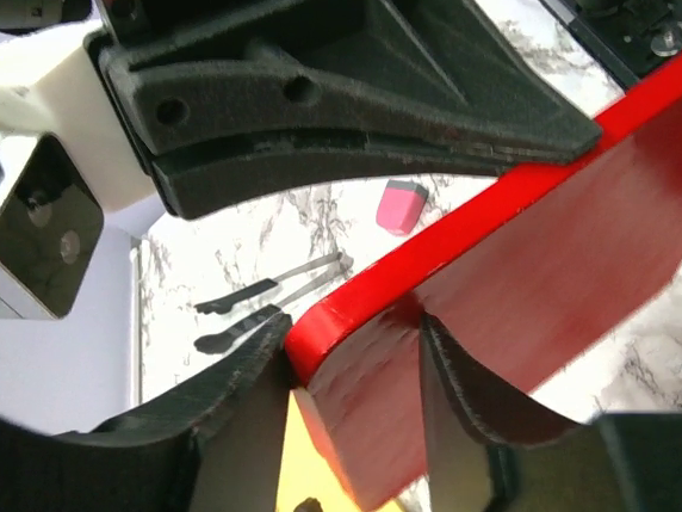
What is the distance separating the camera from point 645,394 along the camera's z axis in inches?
13.15

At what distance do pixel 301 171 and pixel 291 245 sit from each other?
49.2 cm

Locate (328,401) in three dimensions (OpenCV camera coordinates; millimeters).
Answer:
(-3, 39, 138)

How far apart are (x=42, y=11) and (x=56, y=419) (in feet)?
2.113

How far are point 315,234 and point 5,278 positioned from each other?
19.46 inches

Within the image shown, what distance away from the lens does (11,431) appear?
0.036 m

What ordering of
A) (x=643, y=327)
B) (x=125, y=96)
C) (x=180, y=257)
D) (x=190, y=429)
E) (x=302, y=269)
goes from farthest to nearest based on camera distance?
(x=180, y=257) → (x=302, y=269) → (x=643, y=327) → (x=125, y=96) → (x=190, y=429)

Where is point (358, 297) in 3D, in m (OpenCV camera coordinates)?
(0.004, 0.010, 0.126)

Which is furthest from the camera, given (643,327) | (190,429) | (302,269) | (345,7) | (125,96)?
(302,269)

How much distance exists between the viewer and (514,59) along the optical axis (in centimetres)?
14.6

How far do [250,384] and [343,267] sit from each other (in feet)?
1.567

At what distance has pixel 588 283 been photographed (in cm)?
20.7

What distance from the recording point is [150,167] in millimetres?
154

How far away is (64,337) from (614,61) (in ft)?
2.519

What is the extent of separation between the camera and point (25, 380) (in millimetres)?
686

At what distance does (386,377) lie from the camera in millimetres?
151

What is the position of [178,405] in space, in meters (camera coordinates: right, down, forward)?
(-0.026, 0.024, 0.086)

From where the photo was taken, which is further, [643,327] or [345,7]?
[643,327]

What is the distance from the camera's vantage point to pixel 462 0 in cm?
15.1

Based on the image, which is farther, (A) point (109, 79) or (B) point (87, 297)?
(B) point (87, 297)

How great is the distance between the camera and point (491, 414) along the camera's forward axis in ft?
0.253

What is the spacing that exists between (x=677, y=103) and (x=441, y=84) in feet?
0.245

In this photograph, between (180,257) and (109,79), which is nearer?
(109,79)
